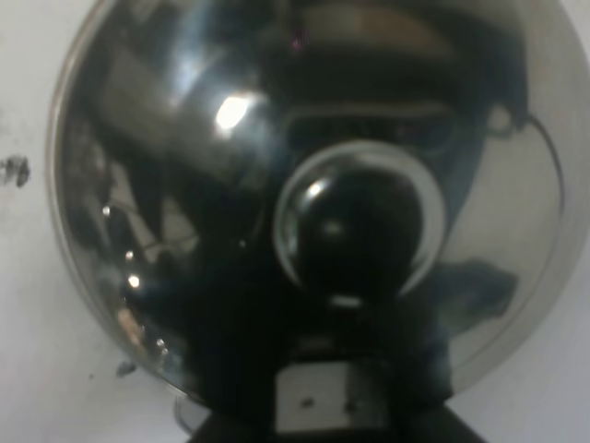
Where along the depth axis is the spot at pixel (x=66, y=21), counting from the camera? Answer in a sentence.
The distance from the camera to the spot at pixel (x=66, y=21) is 17.5 centimetres.

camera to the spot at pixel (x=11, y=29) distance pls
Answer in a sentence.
The spot at pixel (x=11, y=29) has a depth from the camera of 16.6 centimetres.

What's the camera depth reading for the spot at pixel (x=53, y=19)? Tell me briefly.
The spot at pixel (x=53, y=19) sits 17.2 centimetres from the camera.

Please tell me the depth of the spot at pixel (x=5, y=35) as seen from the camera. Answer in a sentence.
Relative to the camera, the spot at pixel (x=5, y=35) sits at a depth of 16.6 centimetres.

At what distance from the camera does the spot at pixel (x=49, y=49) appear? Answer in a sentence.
The range from the camera to the spot at pixel (x=49, y=49) is 17.6 centimetres.

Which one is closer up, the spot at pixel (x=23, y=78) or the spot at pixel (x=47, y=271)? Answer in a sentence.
Of the spot at pixel (x=47, y=271) and the spot at pixel (x=23, y=78), the one nearer the lens is the spot at pixel (x=23, y=78).

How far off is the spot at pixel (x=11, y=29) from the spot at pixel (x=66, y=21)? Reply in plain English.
Straight-line distance, the spot at pixel (x=66, y=21) to the spot at pixel (x=11, y=29): 1.6 centimetres.

